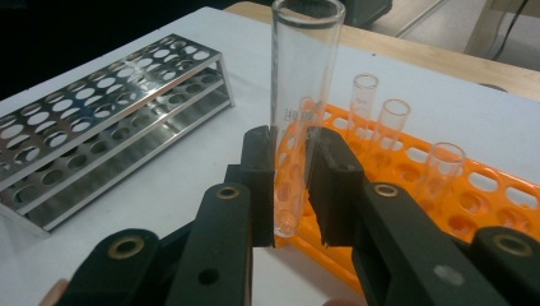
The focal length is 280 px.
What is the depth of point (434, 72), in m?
0.360
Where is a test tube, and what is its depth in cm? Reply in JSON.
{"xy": [366, 80], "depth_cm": 17.8}
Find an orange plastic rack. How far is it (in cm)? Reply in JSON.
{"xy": [492, 199], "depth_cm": 18.2}
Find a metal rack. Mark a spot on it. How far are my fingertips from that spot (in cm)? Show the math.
Where the fingertips would meet: at (291, 174), depth ≈ 11.2 cm
Metal rack: at (87, 133), depth ≈ 24.0 cm
Ahead = object depth - fingertip depth = 24.0 - 11.2 = 12.8 cm
Right of the fingertips ≈ -16.8 cm
Down from the fingertips ≈ -2.6 cm
Total distance = √(ahead² + right² + down²) = √(12.8² + (-16.8)² + (-2.6)²) = 21.3 cm
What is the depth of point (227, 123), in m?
0.337
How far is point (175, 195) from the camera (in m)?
0.273
